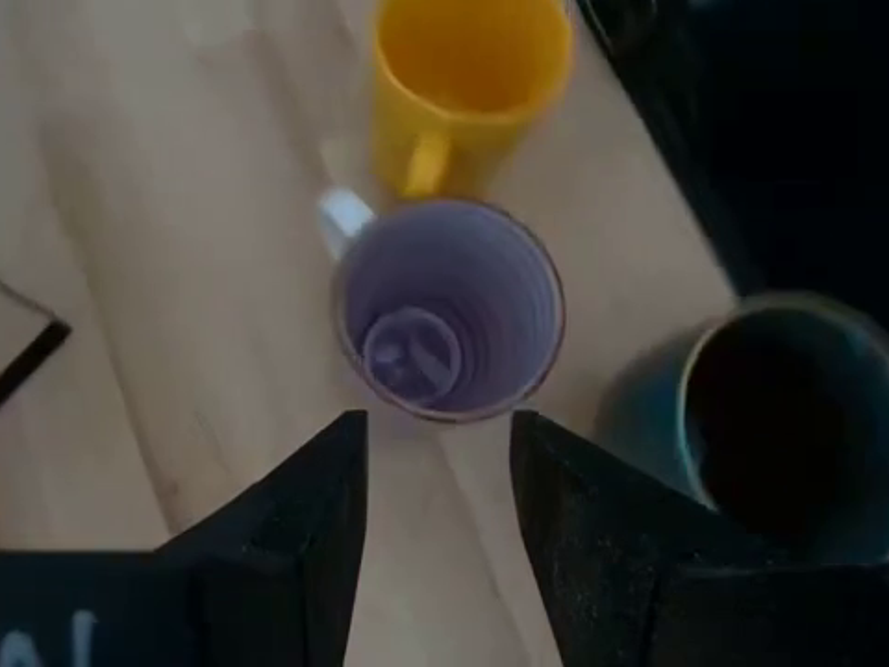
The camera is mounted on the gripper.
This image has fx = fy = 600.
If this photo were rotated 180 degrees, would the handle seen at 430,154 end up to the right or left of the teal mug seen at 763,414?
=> right
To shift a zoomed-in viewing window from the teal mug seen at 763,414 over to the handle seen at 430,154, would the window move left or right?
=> left
